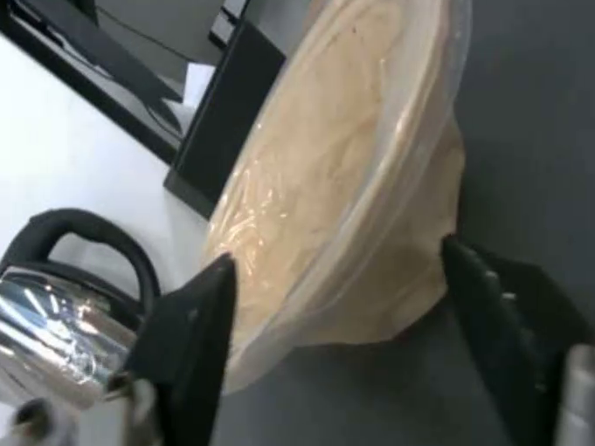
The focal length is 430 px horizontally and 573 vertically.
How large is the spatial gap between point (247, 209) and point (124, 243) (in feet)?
1.285

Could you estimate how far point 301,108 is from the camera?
0.734 feet

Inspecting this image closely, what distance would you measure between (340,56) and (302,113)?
3.4 centimetres

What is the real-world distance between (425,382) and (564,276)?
0.055 metres

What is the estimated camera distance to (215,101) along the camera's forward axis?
57.8cm

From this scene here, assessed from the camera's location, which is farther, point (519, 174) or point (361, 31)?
point (361, 31)

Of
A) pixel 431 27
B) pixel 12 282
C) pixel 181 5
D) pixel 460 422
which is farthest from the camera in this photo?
pixel 181 5

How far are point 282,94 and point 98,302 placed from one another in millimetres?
392

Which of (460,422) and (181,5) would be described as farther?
(181,5)

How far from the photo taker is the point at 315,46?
215 mm

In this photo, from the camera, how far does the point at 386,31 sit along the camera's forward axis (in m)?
0.164

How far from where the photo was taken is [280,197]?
0.735 ft

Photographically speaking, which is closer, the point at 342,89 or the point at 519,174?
the point at 519,174

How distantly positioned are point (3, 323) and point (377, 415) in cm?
47.1

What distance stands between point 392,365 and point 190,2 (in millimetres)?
1722

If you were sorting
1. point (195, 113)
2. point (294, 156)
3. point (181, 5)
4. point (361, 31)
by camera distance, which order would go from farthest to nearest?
point (181, 5) > point (195, 113) > point (294, 156) > point (361, 31)

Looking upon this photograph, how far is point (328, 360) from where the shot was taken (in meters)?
0.214

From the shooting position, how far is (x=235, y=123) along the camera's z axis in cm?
58.9

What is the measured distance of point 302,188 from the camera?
0.698ft

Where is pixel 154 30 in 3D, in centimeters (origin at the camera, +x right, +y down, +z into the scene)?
(-57.8, -58.3, 173.8)

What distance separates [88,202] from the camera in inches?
24.43

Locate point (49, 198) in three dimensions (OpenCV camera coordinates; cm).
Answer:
(-35.1, -2.6, 60.3)

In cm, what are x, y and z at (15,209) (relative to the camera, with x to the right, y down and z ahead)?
(-39.0, -1.3, 58.7)
